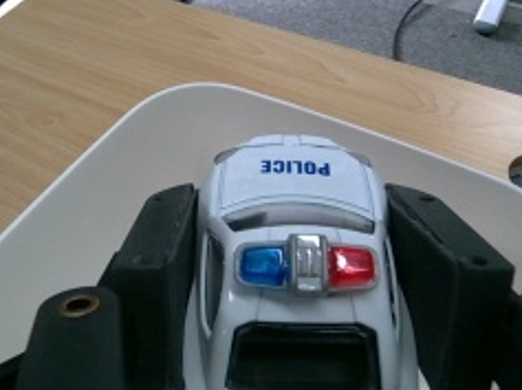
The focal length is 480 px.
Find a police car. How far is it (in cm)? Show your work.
Location: (302, 358)
Edge pixels: (192, 295), (399, 295)
Size in the image = 399 - 192 = 207 px
Real size ≈ 3.7 cm
Distance = focal length · real size / size in the image = 480 · 3.7 / 207 = 8.6 cm
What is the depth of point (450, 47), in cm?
142.5
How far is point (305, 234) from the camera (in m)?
0.081
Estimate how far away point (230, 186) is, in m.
0.092
